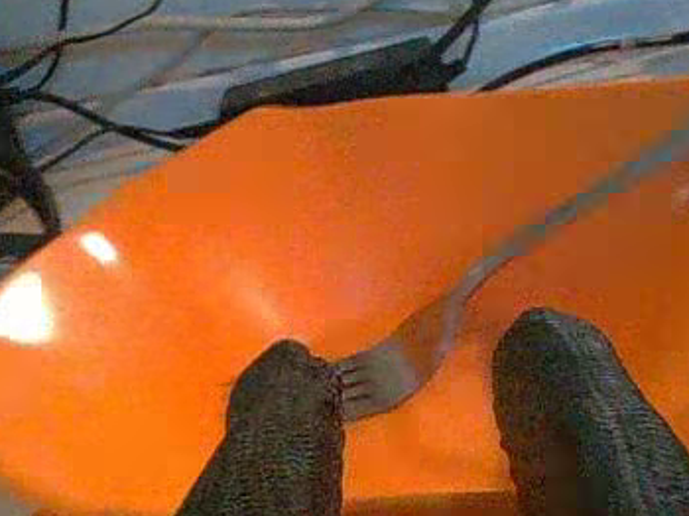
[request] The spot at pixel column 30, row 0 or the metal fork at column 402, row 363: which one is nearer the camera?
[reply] The metal fork at column 402, row 363
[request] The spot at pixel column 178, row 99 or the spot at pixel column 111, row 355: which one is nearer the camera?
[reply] The spot at pixel column 111, row 355
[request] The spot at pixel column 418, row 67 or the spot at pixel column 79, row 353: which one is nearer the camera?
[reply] The spot at pixel column 79, row 353
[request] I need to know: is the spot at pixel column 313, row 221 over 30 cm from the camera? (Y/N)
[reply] N
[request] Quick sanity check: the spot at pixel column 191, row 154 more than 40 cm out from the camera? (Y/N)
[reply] N
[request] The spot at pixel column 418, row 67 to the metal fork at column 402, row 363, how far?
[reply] 28.2 cm
